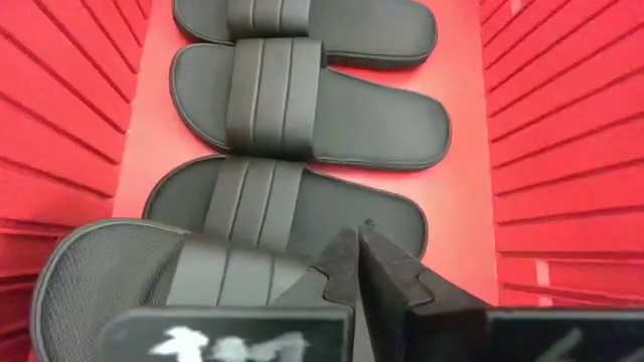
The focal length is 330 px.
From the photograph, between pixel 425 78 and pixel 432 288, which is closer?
pixel 432 288

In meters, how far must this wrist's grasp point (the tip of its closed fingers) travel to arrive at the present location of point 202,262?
0.116

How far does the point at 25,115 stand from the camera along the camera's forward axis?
190 mm

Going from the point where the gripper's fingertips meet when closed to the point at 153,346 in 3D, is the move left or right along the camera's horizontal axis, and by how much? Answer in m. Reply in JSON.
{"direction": "left", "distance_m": 0.030}

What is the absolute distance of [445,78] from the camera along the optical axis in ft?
1.273

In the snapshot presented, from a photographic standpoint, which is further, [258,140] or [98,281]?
[258,140]

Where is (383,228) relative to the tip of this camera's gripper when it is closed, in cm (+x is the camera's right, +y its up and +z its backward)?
(4.7, -2.4, -20.5)

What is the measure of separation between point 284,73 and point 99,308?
226 millimetres

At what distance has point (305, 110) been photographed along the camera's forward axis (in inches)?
11.59

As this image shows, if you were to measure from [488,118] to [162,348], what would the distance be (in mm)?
417

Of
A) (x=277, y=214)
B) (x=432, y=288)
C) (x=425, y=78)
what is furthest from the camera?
(x=425, y=78)

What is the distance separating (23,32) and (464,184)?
15.16 inches

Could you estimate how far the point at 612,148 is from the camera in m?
0.245

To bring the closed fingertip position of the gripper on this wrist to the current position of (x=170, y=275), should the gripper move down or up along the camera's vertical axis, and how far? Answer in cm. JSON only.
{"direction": "down", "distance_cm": 3.4}

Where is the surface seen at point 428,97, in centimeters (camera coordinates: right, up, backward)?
(11.4, 9.5, -35.6)

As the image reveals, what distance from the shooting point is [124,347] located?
36 millimetres

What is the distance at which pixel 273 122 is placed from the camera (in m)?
0.293

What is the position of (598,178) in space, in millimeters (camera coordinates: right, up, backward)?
(216, 4, -254)

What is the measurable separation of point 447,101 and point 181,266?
333 millimetres

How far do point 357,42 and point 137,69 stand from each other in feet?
0.757

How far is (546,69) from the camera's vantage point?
30.5 centimetres

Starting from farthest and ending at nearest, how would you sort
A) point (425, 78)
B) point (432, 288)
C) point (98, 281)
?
point (425, 78) > point (98, 281) > point (432, 288)

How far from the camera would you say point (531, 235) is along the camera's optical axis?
0.310 m

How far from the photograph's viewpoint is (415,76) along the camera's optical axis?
15.02 inches

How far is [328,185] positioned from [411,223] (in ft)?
0.294

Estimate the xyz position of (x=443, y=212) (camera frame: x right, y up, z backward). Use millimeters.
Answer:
(130, -31, -353)

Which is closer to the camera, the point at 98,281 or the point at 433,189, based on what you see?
the point at 98,281
